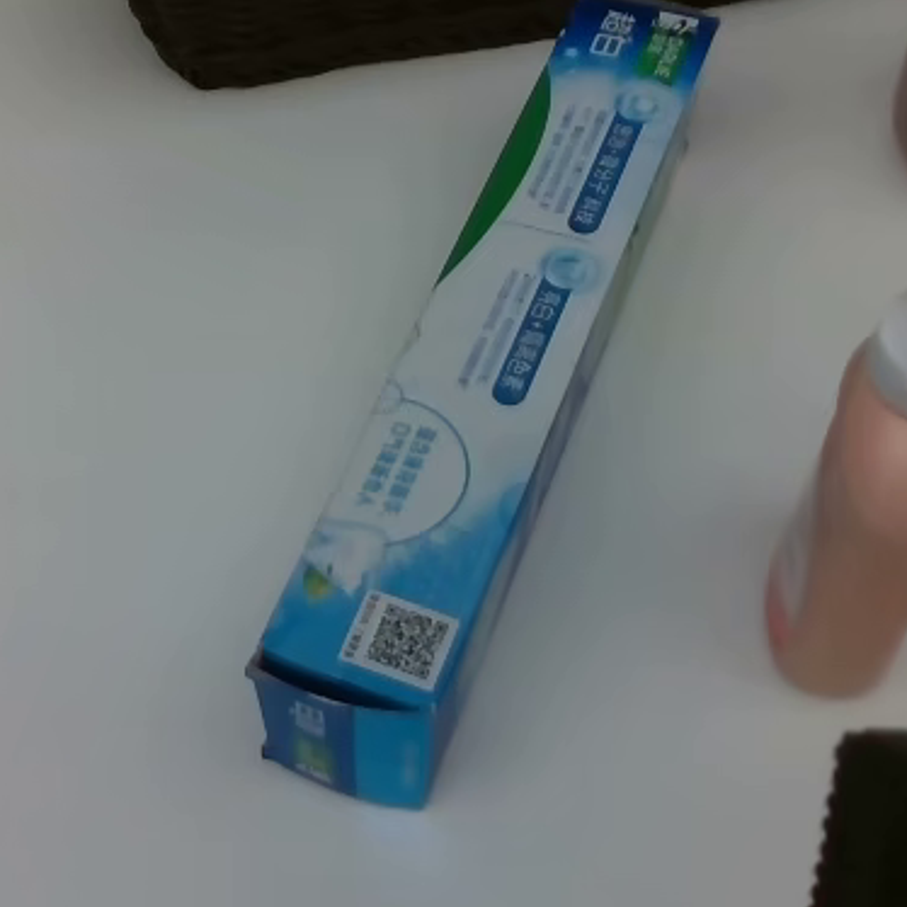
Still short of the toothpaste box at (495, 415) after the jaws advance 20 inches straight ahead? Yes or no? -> no
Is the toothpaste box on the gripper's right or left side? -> right
